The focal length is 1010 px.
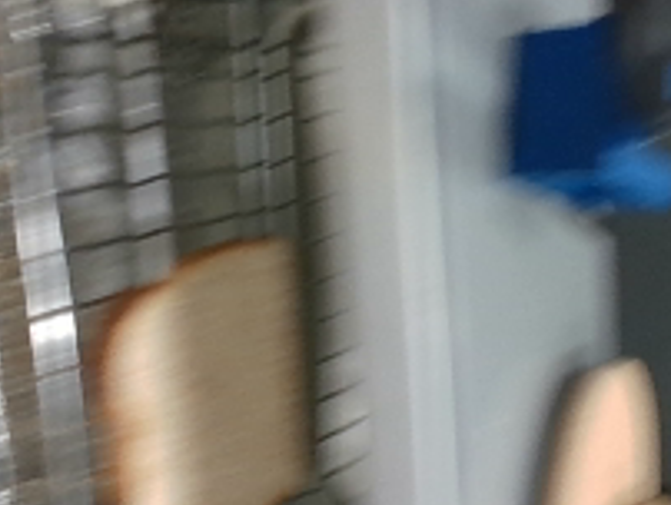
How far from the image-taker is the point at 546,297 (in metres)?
0.356

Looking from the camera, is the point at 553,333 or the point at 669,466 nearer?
the point at 553,333

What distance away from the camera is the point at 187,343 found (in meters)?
0.340

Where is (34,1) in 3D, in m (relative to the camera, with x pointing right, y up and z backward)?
(-0.109, 0.092, -0.377)

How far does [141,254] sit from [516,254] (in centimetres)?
17.6

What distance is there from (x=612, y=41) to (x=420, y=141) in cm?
6.0

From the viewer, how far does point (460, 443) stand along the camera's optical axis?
0.291m

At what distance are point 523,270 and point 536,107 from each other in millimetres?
56

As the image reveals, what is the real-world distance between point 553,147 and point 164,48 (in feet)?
0.642

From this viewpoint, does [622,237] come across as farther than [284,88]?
Yes

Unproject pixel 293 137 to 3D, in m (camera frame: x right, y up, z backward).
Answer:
(-0.021, 0.058, -0.514)

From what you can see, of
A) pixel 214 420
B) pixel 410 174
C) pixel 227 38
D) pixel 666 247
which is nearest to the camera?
pixel 410 174

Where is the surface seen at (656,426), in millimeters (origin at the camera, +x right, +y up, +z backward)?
(184, -100, -578)

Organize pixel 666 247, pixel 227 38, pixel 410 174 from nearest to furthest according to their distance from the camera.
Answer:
1. pixel 410 174
2. pixel 227 38
3. pixel 666 247

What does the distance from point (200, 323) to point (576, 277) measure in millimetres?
145

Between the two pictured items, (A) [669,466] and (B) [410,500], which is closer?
(B) [410,500]

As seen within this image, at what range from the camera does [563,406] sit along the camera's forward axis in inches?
14.76

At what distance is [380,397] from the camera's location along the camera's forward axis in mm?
279

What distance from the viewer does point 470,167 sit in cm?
29.1

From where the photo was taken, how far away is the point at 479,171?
29.7 cm

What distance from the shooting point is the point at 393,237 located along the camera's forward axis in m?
0.269

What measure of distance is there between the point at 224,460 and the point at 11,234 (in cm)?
11.0

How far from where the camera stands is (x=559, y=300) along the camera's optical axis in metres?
0.368
